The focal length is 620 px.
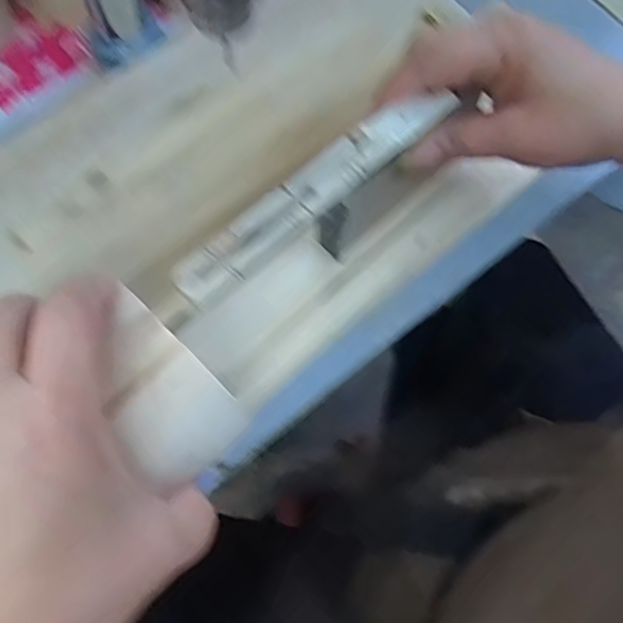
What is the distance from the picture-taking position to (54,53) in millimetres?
422

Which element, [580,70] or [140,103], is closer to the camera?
[580,70]

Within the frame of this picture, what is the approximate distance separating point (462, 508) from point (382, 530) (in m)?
0.047

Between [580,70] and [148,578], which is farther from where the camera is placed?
[580,70]

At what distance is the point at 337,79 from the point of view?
0.374 metres

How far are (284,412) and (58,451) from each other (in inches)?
7.47

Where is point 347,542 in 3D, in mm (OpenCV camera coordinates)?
(20, 130, 351)

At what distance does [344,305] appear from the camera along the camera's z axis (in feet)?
1.128

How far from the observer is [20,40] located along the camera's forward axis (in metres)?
0.422

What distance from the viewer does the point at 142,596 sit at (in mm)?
179

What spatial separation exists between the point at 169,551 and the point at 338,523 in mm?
201

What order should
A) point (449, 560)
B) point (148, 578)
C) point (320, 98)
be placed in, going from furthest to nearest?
point (320, 98) > point (449, 560) > point (148, 578)

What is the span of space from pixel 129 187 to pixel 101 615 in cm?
24.3

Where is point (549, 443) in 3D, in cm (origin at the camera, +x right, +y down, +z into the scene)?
(14.4, 8.0, 37.7)

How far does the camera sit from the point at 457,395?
46.1cm

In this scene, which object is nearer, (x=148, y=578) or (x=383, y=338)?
(x=148, y=578)

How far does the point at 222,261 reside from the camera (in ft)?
0.815

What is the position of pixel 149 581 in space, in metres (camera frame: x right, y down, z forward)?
(-0.047, 0.079, 0.182)

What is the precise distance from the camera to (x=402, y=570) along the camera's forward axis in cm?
31.2

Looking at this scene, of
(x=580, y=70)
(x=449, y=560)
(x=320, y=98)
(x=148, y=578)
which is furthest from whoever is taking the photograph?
(x=320, y=98)

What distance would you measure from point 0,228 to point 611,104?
308mm

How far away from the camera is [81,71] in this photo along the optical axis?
41.4cm
